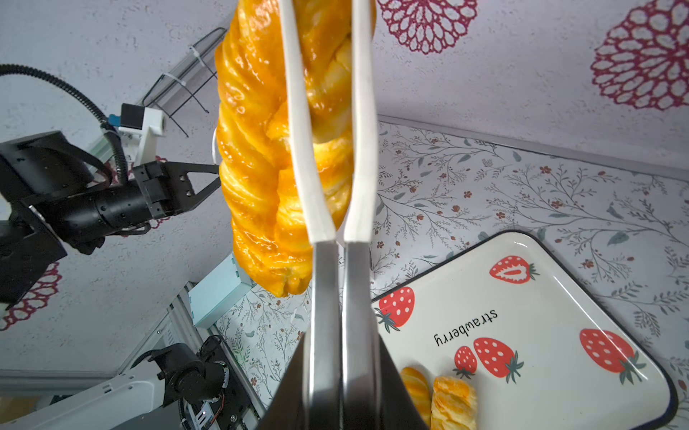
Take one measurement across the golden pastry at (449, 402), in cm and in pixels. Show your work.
Actual size ~ 5.7 cm
Edge pixels: (432, 402), (476, 404)
Size in the image = sqrt((476 - 432)**2 + (404 - 402)**2) = 44 px
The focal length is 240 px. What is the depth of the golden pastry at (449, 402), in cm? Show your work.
Depth = focal length * actual size / size in the image = 240 * 5.7 / 44 = 31.1 cm
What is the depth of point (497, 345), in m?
0.37
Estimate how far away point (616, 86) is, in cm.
38.8
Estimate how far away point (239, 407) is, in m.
0.48
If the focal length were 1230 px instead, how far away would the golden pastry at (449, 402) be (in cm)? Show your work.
Depth = focal length * actual size / size in the image = 1230 * 5.7 / 44 = 159.3 cm
